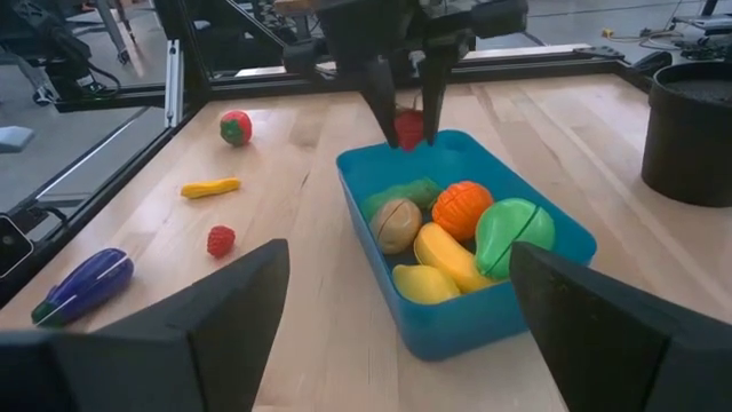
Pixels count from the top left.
- Which direction, right or left, do you sweep the ridged orange toy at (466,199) to get it closer to the gripper, as the camera sees it?
[1] left
[2] right
- 1
- If a printer prints this photo starting from its bottom edge, which of the shallow rectangular teal-blue plastic tupperware or the ridged orange toy gets printed first?
[1] the shallow rectangular teal-blue plastic tupperware
[2] the ridged orange toy
- 1
